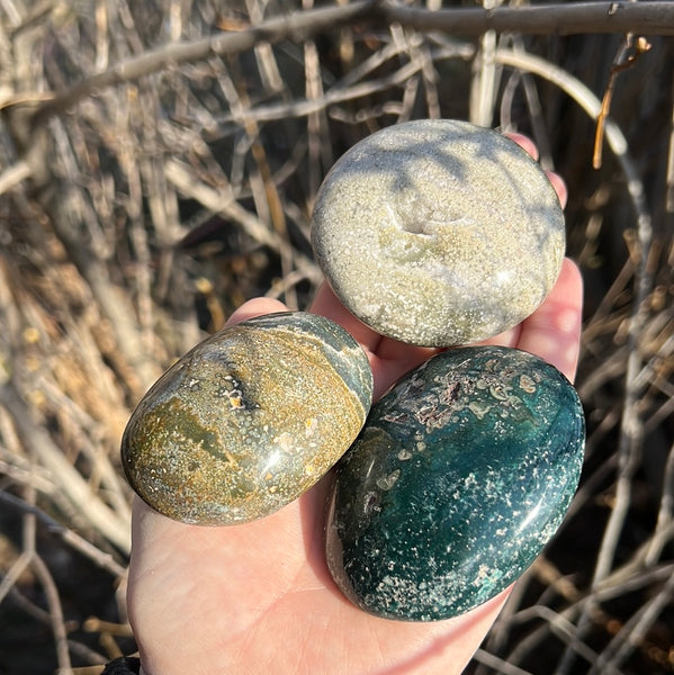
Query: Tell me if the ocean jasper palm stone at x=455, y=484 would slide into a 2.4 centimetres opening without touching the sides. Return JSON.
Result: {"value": false}
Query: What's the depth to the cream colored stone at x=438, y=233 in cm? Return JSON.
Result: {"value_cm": 24.8}
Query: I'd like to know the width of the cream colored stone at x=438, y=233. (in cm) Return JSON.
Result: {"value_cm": 5.7}
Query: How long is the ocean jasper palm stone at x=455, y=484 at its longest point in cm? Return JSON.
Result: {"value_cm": 7.1}
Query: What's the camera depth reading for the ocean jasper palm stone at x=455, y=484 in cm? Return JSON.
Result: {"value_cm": 22.9}
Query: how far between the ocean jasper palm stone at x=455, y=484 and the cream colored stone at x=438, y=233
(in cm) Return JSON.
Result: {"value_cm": 6.3}
